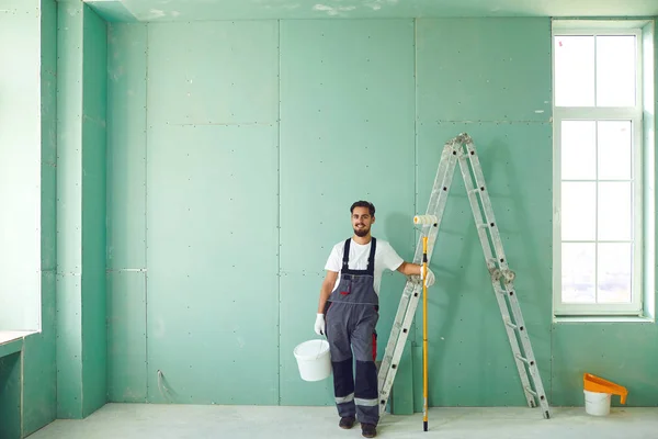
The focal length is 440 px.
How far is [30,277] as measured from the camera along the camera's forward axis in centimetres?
304

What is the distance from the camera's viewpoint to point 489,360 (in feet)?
11.1

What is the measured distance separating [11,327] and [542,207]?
396 centimetres

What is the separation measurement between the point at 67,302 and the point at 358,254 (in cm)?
213

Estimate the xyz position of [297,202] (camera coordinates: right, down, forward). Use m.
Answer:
(-0.25, -0.13, 3.45)

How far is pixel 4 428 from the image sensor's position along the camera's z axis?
9.41 feet

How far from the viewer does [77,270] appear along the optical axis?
10.4 ft

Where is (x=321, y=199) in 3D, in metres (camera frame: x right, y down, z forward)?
(-0.06, -0.16, 3.44)

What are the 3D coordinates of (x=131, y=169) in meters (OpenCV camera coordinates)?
(-1.59, -0.40, 3.52)

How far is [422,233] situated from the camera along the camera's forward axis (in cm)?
318

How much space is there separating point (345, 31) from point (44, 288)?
292 cm

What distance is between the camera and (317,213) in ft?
11.3

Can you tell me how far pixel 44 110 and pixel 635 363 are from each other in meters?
4.76

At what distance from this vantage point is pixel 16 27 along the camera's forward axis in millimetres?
3043

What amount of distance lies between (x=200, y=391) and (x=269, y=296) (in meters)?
0.93

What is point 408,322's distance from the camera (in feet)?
10.2

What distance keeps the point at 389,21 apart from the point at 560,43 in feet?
4.67

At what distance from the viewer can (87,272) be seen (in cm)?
325
